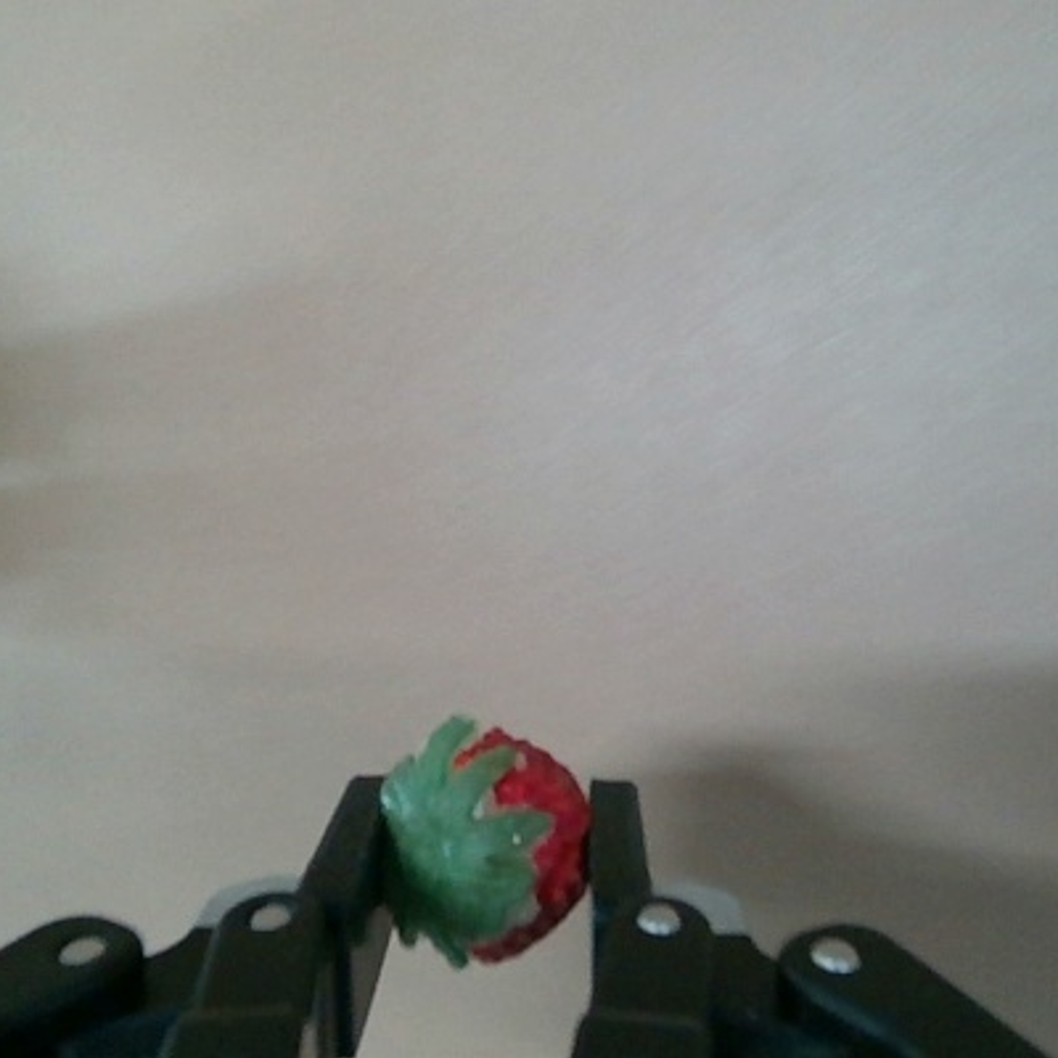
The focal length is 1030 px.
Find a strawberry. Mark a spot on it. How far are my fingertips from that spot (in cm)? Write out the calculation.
Where the fingertips would meet: at (497, 842), depth ≈ 16.4 cm
Strawberry: at (485, 815), depth ≈ 13.7 cm
Ahead = object depth − fingertip depth = 13.7 − 16.4 = -2.7 cm
Right of the fingertips ≈ 0.0 cm
Down from the fingertips ≈ -1.3 cm
Total distance = √(ahead² + right² + down²) = √((-2.7)² + 0.0² + (-1.3)²) = 3.0 cm
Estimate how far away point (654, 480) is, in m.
0.208
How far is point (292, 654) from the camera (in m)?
0.246
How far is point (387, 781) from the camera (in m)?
0.149
